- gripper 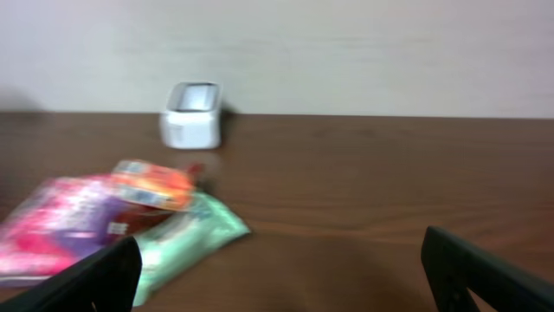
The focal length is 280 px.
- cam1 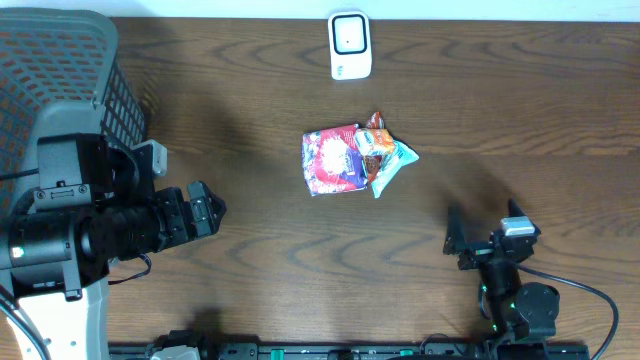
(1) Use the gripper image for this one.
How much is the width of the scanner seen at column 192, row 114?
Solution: 9.8 centimetres
